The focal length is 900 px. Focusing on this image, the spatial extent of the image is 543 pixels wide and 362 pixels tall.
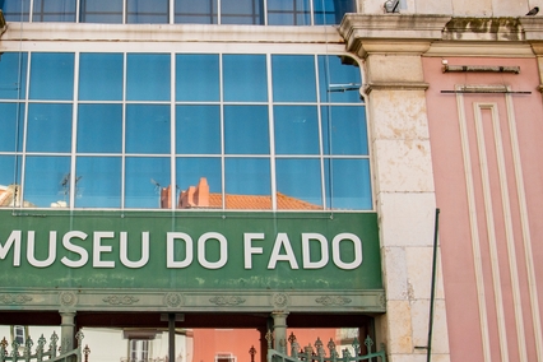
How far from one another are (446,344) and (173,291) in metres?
3.94

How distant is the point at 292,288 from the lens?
44.0 ft

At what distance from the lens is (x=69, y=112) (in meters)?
13.7

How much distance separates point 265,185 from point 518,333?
4.16m

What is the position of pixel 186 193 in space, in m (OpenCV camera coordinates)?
(-1.29, 0.19, 13.58)

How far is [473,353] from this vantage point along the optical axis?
13301 millimetres

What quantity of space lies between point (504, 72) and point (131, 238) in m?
6.34

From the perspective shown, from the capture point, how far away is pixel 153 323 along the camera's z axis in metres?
13.4

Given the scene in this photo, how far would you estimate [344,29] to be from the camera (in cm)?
1458

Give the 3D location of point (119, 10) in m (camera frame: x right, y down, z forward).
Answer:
(-2.50, -2.80, 14.54)

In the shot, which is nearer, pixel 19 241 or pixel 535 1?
pixel 19 241

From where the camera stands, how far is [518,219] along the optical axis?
13959 mm

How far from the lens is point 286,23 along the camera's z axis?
48.9 ft

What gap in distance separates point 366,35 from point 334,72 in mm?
764

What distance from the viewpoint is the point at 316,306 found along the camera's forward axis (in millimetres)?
13331

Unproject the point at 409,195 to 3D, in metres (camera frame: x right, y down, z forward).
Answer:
(2.02, 0.22, 13.76)

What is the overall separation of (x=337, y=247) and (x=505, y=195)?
264cm

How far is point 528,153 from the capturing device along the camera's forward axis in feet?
46.9

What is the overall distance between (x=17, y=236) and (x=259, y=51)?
4852mm

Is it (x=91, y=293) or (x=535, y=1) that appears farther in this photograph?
(x=535, y=1)
